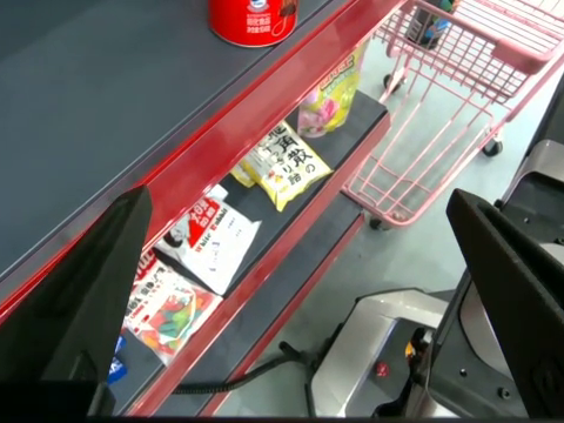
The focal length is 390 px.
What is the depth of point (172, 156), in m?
0.233
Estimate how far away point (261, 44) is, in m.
0.263
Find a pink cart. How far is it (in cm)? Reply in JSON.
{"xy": [468, 75], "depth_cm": 69.0}
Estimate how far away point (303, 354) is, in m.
1.043
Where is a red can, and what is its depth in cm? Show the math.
Position in the image: (252, 22)
Edges: (210, 23), (295, 23)
Span in the image = 295 − 210 = 85 px
Actual span ≈ 5.9 cm
Depth = focal length × actual span / span in the image = 390 × 5.9 / 85 = 27.1 cm
